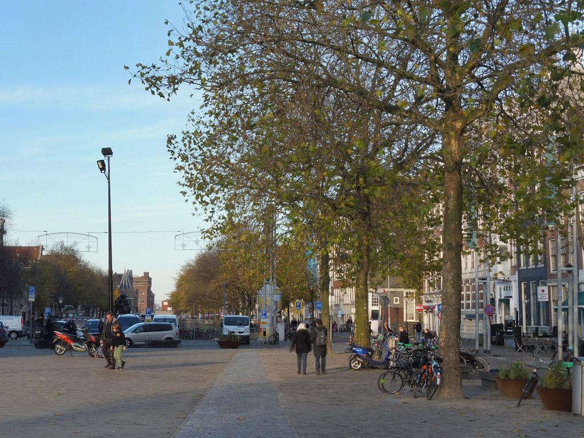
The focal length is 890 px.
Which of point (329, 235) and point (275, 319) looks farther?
point (275, 319)

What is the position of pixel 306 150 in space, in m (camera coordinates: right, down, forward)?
(0.34, -1.62, 20.95)

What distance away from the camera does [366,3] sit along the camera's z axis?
18968 mm

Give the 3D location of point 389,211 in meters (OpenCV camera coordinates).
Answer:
(3.02, -0.22, 27.76)

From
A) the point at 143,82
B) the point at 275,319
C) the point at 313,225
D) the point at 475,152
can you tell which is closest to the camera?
the point at 475,152

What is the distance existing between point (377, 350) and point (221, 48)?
1790cm

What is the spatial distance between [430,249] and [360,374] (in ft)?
29.3

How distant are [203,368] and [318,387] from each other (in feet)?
32.9

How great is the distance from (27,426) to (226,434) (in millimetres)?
3272

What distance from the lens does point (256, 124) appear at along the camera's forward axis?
21.5 metres

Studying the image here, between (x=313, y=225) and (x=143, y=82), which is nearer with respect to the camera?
(x=143, y=82)

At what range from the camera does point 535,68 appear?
17233 mm

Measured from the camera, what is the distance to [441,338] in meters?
19.2

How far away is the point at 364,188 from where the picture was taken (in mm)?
24437

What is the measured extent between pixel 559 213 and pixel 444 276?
297 inches

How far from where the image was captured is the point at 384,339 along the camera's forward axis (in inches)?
1410

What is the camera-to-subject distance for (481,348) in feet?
169

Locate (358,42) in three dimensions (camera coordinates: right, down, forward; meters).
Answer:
(1.38, -3.65, 18.48)

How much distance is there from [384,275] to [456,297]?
1908 cm

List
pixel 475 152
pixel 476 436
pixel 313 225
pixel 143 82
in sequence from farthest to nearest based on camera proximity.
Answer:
1. pixel 313 225
2. pixel 143 82
3. pixel 475 152
4. pixel 476 436

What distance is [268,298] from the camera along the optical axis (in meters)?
79.3

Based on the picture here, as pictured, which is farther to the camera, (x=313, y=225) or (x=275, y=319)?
(x=275, y=319)

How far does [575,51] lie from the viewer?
17.0m
